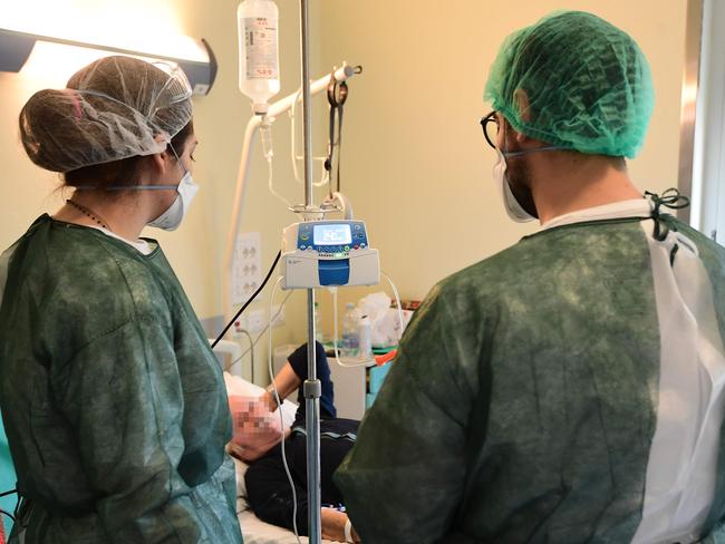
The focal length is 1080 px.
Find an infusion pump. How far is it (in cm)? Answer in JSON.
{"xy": [328, 255], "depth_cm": 224.5}
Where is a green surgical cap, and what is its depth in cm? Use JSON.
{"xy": [573, 85], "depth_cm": 169.2}
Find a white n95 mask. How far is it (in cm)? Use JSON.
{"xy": [506, 192], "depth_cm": 180.8}
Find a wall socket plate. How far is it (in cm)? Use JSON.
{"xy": [247, 266], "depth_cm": 338.5}
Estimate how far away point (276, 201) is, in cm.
358.0
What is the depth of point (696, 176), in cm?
327.8
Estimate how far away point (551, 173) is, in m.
1.706
